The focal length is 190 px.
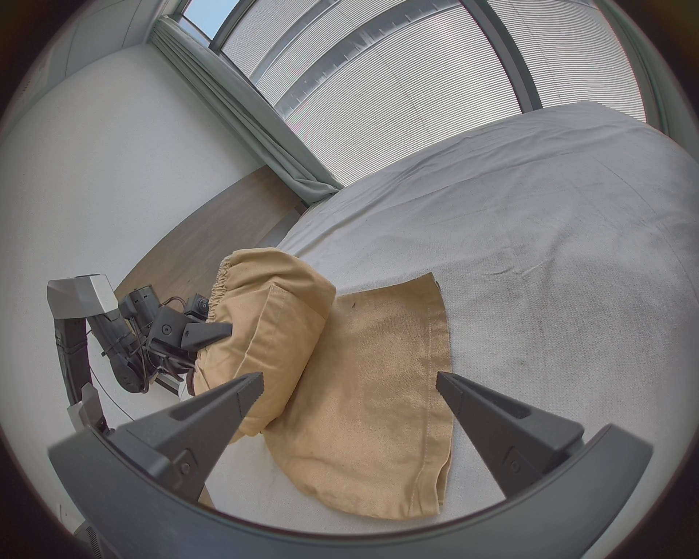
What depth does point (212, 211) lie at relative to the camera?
89.6cm

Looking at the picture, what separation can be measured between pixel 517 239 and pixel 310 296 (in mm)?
270

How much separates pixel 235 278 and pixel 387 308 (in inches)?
7.28

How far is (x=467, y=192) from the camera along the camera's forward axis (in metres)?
0.331

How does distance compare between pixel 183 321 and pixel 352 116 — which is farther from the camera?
pixel 352 116

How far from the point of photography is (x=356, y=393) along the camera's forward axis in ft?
0.648

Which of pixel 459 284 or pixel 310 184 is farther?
pixel 310 184

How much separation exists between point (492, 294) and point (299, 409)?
272 mm

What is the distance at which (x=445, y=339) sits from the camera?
17.5 cm

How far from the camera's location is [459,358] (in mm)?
157

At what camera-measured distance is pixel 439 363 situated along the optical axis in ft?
0.538

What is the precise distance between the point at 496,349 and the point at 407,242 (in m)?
0.241

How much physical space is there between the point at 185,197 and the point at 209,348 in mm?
1155

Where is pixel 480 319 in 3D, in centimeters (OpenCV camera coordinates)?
(13.5, 4.0, 16.8)

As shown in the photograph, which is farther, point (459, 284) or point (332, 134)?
point (332, 134)

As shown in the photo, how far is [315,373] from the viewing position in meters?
0.246

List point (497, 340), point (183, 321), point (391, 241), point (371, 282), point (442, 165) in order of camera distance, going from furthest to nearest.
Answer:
1. point (442, 165)
2. point (391, 241)
3. point (371, 282)
4. point (183, 321)
5. point (497, 340)

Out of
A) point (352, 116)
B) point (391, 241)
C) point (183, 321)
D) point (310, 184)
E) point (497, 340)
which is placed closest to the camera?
point (497, 340)

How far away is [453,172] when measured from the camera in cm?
43.3

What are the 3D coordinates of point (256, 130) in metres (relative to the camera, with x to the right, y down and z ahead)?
(-0.605, -0.978, 0.954)

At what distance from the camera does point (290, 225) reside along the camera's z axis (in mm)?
1299

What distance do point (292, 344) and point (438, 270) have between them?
20.8 centimetres

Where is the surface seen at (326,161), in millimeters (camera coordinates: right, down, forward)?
(-156, -813, 1158)
